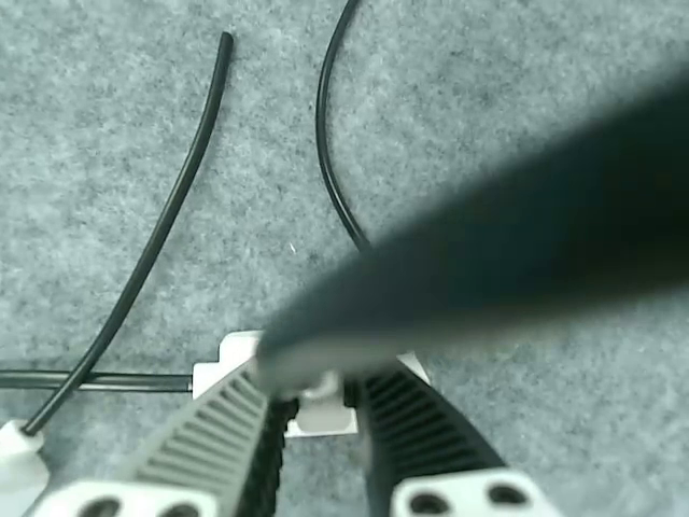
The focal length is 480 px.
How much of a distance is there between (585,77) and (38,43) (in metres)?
0.171

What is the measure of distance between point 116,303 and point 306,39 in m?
0.096

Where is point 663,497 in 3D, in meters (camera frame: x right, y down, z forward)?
(0.129, 0.095, 0.195)

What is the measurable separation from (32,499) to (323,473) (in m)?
0.085

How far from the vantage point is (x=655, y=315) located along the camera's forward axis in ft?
0.611

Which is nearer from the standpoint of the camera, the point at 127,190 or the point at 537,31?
the point at 127,190

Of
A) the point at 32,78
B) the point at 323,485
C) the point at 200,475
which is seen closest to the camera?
the point at 200,475

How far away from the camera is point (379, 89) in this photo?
15.4 cm

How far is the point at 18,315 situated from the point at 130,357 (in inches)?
1.23

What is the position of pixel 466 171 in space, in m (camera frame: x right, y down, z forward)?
(0.041, -0.030, 0.163)

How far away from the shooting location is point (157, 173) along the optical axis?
0.140 metres

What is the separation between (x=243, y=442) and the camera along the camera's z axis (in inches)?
3.44

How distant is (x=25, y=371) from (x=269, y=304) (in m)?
0.069

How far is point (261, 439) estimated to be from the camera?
0.294 ft

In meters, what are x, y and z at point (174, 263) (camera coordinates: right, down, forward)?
(-0.050, 0.001, 0.143)

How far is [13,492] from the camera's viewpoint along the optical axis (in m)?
0.136

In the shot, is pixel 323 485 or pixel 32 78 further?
pixel 323 485

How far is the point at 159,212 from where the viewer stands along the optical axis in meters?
0.141

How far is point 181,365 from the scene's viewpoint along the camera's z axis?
0.146 meters

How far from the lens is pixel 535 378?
176mm

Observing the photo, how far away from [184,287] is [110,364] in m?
0.030

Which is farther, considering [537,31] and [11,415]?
[537,31]

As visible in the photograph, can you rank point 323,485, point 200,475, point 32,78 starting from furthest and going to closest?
point 323,485 → point 32,78 → point 200,475
